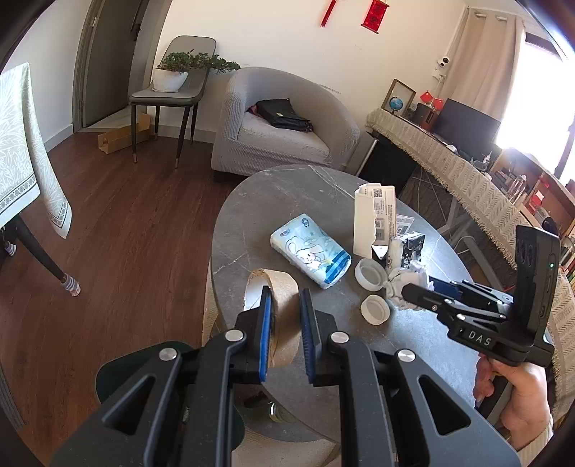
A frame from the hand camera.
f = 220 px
Question: Of the two, the potted plant seen at column 170, row 73 and the blue-and-white tissue pack, which one is farther back?
Answer: potted plant

Question: Would you mind estimating how wide the blue-and-white tissue pack is (inches)? Number only.
Answer: 2.9

Question: how far apart the potted plant seen at column 170, row 73 and the blue-and-white tissue pack seen at column 300, row 240
Use inches. Number only.
Answer: 50.1

